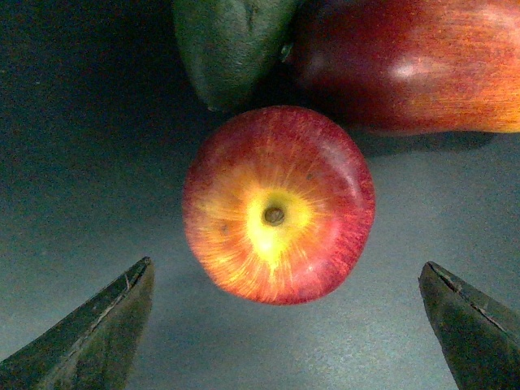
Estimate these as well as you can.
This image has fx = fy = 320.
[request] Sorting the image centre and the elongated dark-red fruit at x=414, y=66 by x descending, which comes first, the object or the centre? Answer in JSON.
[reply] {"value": "the object"}
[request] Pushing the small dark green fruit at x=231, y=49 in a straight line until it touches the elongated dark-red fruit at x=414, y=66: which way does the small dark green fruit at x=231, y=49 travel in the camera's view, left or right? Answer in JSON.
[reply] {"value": "right"}
